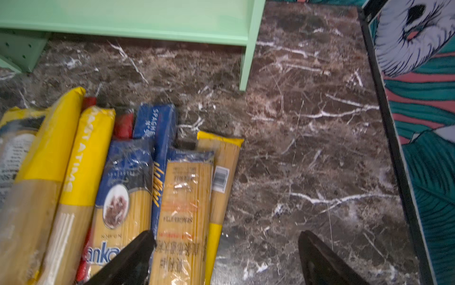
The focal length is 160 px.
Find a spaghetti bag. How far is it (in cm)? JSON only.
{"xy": [179, 255], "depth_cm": 21.3}
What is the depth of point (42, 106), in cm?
34.3
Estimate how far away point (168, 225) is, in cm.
23.0
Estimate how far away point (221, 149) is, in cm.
29.1
